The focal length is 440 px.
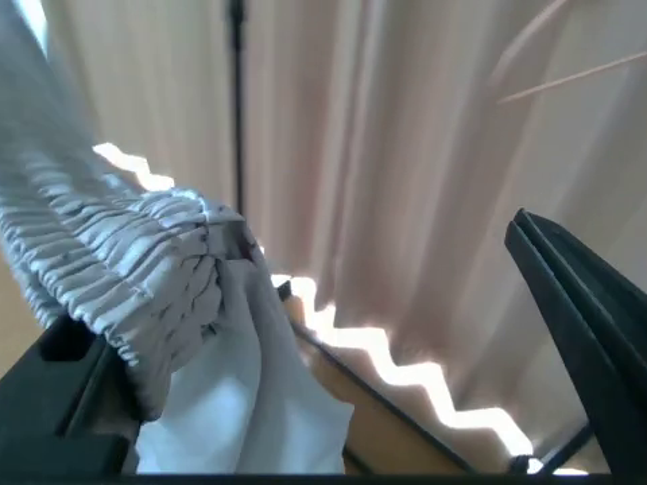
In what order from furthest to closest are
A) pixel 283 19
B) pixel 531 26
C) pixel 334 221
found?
pixel 334 221 > pixel 283 19 > pixel 531 26

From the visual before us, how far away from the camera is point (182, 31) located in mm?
935

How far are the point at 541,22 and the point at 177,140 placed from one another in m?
0.91

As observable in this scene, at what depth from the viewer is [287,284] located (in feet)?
3.99

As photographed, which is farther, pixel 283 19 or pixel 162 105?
pixel 162 105

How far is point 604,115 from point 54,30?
1.38 meters

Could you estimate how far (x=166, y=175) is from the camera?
130.0 centimetres

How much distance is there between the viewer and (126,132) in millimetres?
1288

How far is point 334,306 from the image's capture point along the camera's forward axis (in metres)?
1.16

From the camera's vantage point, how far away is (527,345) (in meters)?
0.87

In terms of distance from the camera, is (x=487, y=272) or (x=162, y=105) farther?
(x=162, y=105)

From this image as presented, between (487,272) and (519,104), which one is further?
(487,272)

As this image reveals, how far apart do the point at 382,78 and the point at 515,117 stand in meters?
0.22

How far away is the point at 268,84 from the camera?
88.1 cm

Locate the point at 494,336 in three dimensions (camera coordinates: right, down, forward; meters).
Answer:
(0.355, 0.197, 0.915)

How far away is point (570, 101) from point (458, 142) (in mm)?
170

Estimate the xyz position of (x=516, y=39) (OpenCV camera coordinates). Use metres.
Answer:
(0.255, -0.268, 0.578)

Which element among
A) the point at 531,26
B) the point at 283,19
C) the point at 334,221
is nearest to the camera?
the point at 531,26

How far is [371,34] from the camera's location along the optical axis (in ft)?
2.30

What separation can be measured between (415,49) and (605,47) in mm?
250

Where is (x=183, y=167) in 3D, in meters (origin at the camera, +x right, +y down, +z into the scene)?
(-0.393, -0.209, 1.222)

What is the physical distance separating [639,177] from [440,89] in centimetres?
30.6

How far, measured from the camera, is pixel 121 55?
110.1cm
